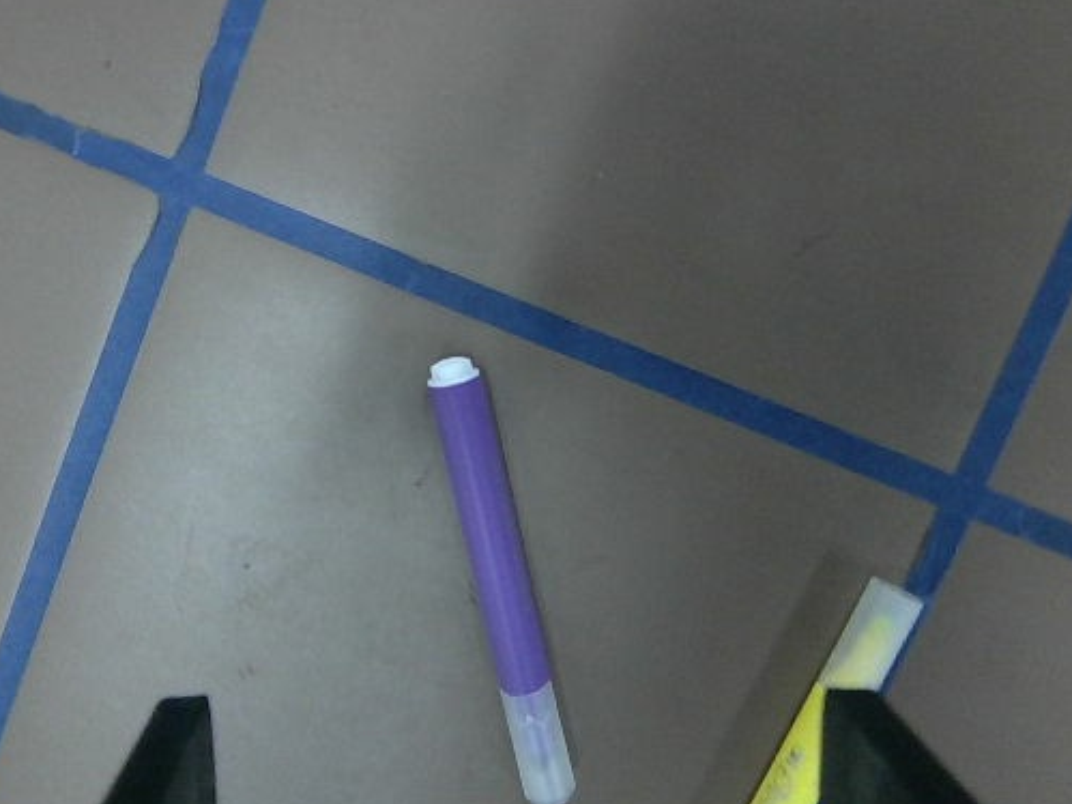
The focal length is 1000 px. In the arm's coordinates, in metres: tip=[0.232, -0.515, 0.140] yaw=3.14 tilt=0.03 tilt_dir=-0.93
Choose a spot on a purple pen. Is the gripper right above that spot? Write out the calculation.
Purple pen: at (497, 575)
Where the gripper would land: (490, 529)
Offset right in the image: about 0.002 m
Offset up in the image: about -0.013 m
Image right, in the arm's axes = (cos(yaw), sin(yaw)) = (cos(3.14), sin(3.14)) = (-1.000, 0.002)
Image up, in the arm's axes = (-sin(yaw), cos(yaw)) = (-0.002, -1.000)
Move = offset right * image right + offset up * image up = 0.002 * (-1.000, 0.002) + (-0.013) * (-0.002, -1.000) = (-0.002, 0.013) m
Goal = tip + move = (0.232, -0.515) + (-0.002, 0.013) = (0.230, -0.502) m
Distance to move = sqrt((-0.002)^2 + 0.013^2) = 0.013 m
Lined up (within 0.02 m)? 0.013 < 0.02, so yes
